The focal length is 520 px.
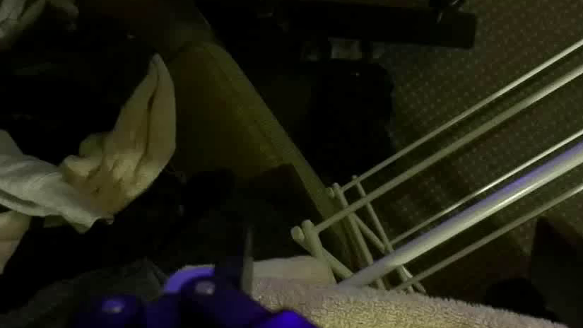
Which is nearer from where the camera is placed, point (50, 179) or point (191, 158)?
point (50, 179)

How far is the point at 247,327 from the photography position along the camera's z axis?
94 mm

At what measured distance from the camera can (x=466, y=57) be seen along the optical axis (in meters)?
1.396

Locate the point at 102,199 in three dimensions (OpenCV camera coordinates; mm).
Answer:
(-241, 46, 661)

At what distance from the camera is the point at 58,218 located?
2.162ft

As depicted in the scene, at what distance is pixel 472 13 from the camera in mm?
1379

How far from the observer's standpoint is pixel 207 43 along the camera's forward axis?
0.868m

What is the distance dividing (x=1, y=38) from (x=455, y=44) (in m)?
1.031

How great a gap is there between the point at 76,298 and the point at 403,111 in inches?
42.16

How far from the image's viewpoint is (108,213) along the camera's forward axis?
0.661m

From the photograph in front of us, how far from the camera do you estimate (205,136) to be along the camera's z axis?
86.9 centimetres

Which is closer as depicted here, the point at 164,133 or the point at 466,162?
the point at 164,133

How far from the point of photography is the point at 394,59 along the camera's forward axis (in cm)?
143.0

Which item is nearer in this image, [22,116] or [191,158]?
[22,116]

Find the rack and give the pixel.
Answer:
(548, 170)

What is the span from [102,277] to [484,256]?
1.069 meters

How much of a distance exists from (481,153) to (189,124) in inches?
34.67

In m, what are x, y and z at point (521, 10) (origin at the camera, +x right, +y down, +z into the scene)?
(0.598, -0.399, 1.363)
